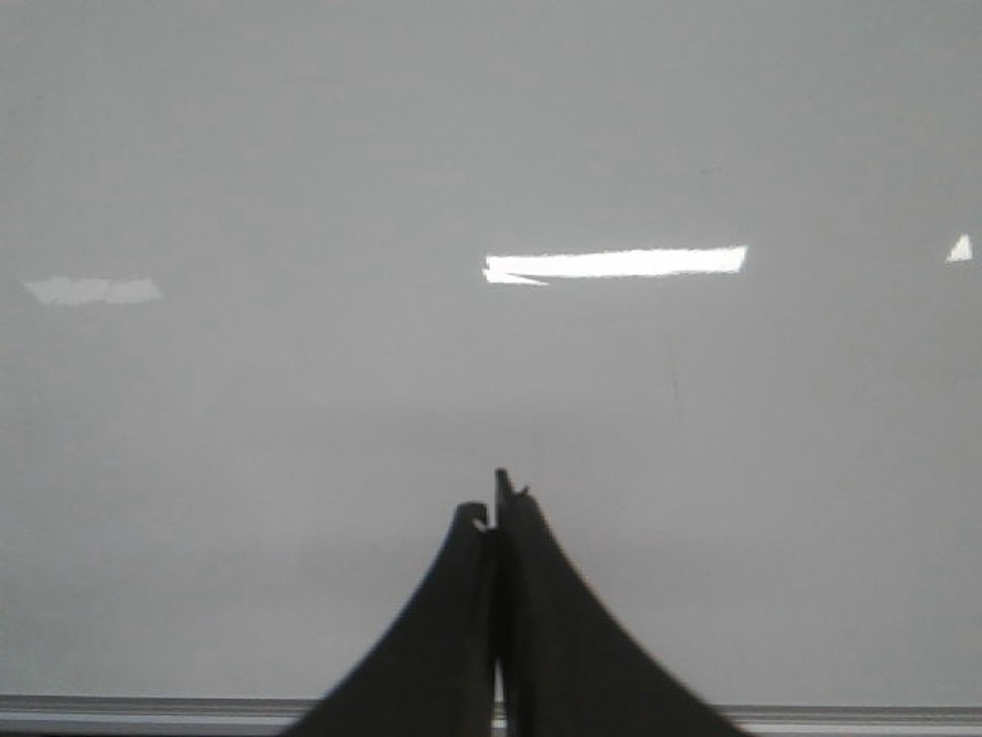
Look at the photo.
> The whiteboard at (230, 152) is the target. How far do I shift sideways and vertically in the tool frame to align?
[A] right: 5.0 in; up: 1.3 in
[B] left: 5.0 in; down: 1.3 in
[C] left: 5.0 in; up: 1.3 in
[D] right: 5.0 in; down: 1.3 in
C
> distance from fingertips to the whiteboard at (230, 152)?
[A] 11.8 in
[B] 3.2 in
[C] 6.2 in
A
